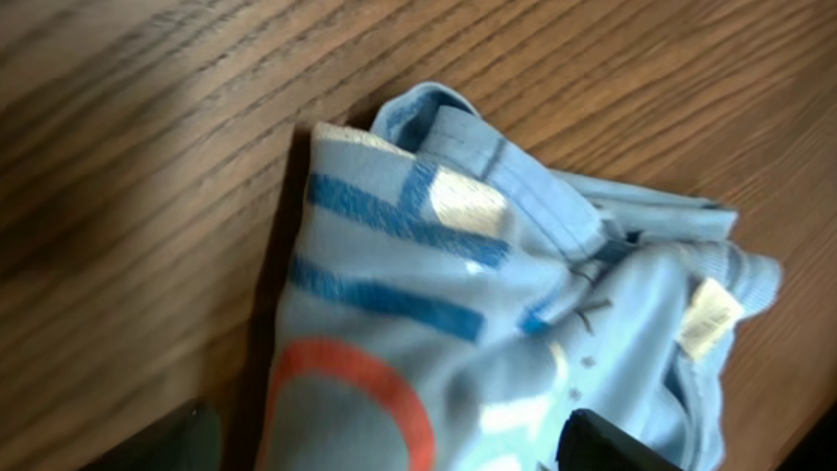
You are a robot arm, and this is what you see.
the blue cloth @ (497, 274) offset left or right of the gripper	2.8 cm right
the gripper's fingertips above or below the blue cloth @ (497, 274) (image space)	Below
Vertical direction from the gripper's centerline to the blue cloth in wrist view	Up
